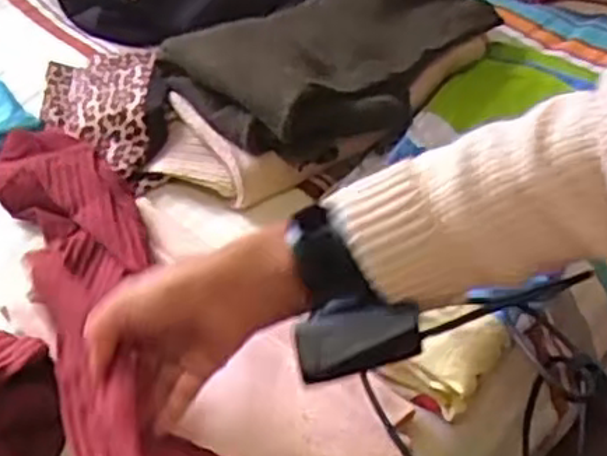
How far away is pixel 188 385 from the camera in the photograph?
53.7 cm

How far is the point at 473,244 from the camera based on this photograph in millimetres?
448

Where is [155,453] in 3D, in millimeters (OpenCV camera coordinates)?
(-85, 129, 510)

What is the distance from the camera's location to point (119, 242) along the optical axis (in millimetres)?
620

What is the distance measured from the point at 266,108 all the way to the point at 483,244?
270 mm

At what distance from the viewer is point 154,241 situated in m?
0.65

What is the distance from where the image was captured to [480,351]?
582 millimetres

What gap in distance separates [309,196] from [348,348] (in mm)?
286

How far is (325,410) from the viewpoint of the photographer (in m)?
0.57

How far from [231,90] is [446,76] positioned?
0.21 m

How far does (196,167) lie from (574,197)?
363 mm

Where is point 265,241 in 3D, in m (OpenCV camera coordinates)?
(-0.022, 0.007, 0.489)

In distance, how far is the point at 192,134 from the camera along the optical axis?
0.73 m

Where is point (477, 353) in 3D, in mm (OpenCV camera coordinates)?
(117, 83, 580)

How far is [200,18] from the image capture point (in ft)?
2.85

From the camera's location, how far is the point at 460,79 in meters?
0.79

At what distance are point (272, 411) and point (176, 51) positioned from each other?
1.099ft

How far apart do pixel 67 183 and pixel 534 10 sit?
1.718ft
